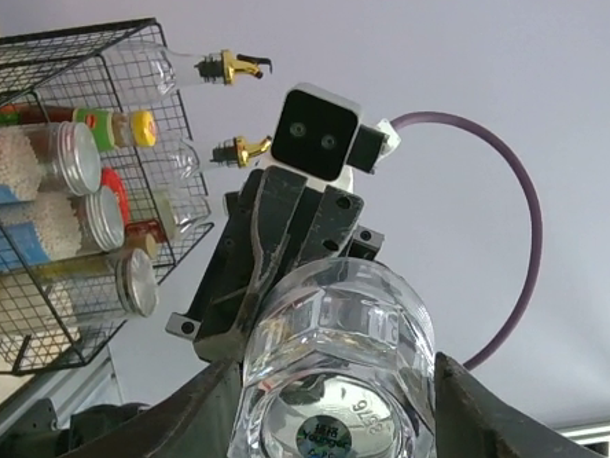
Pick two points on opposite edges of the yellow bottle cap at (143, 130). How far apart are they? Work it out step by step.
Actual span ~ 3.2 cm
Endpoints: (143, 110), (143, 146)
Span in the image = 146 - 110 = 36 px
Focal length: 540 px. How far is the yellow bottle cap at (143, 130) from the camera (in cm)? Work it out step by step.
Distance from the camera = focal length * actual span / span in the image = 540 * 3.2 / 36 = 48.0 cm
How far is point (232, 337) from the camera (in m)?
0.198
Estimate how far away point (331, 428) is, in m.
0.129
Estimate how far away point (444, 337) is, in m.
0.886
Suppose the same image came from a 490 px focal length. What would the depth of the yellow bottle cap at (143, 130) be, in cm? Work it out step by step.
Distance from the camera = focal length * actual span / span in the image = 490 * 3.2 / 36 = 43.6 cm
